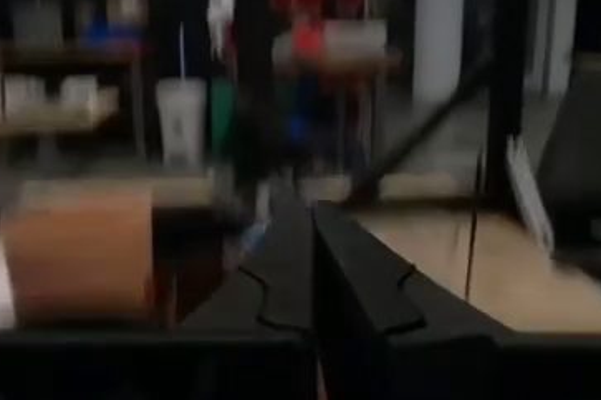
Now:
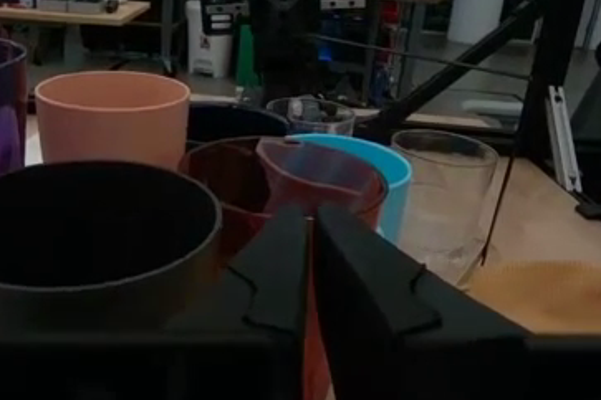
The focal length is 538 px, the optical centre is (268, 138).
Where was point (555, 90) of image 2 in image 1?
[514, 139]
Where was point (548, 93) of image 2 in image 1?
[508, 145]
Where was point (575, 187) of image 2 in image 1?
[547, 242]
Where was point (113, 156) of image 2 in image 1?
[76, 290]
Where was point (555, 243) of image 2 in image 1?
[534, 303]
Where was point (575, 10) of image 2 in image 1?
[517, 71]
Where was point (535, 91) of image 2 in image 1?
[494, 150]
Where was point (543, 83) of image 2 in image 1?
[500, 141]
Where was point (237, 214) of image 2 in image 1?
hidden
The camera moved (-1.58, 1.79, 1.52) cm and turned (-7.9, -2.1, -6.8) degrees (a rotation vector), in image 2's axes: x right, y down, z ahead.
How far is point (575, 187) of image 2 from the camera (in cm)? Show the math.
Same point in image 1: (547, 242)
Lens distortion: small
With the camera's turn undone = (547, 242) rotated by (7.9, 2.1, 6.8) degrees = (556, 201)
Disparity in x = 556 - 575 = -19 px
Pixels from centre = 556 - 268 = 288 px
Depth = (focal length · move right - pixels from centre · move ahead) / disparity = (538 · (-1.58) - 288 · 1.52) / (-19) = (-850.04 - 437.76) / (-19) = -1287.8 / (-19) = 67.8 cm
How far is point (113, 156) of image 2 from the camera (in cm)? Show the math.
Same point in image 1: (76, 290)
Lens distortion: small
With the camera's turn undone = (76, 290) rotated by (7.9, 2.1, 6.8) degrees = (91, 190)
Disparity in y = 190 - 156 = 34 px
Pixels from centre = 190 - 138 = 52 px
Depth = (focal length · move down - pixels from centre · move ahead) / disparity = (538 · 1.79 - 52 · 1.52) / 34 = (963.02 - 79.04) / 34 = 883.98 / 34 = 26.0 cm
